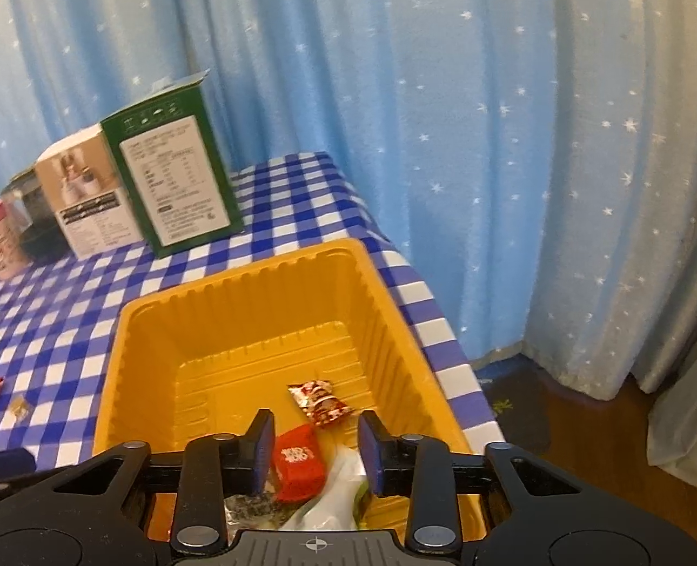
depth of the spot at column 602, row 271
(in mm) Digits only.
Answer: 822
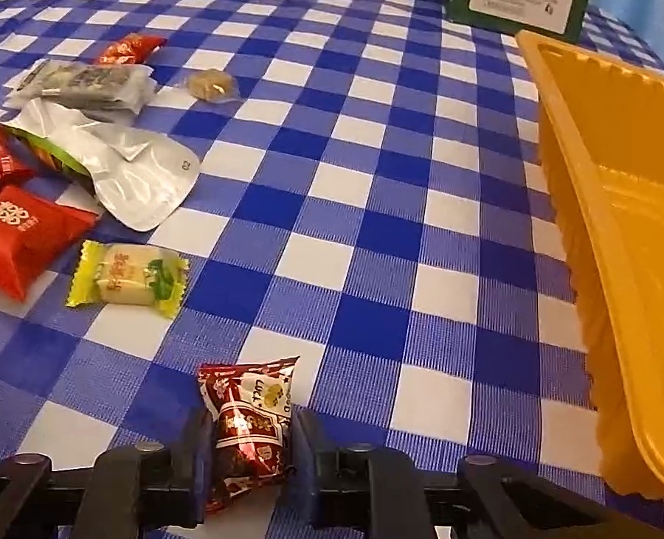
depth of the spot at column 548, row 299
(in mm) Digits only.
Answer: 232
